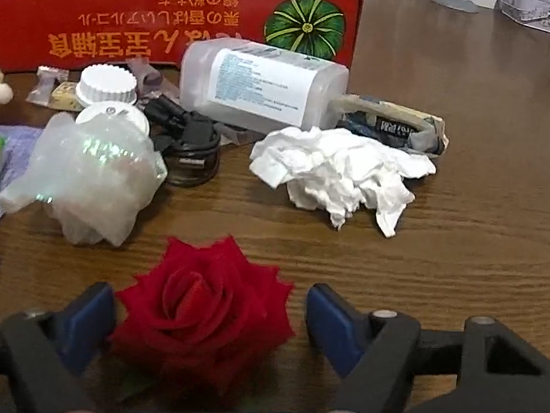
Question: Does the red rose have a width above 2 centimetres? Answer yes or no.
Answer: Yes

Question: In which horizontal direction must the orange cardboard box at pixel column 163, row 29 be translated to be centred in the frame?
Answer: Right

Question: On screen, must the orange cardboard box at pixel column 163, row 29 move down or up to reach the red rose?
Answer: Down

Question: The red rose is where the orange cardboard box at pixel column 163, row 29 needs to go. Does it have to move closer to the camera or farther from the camera?
Answer: Closer

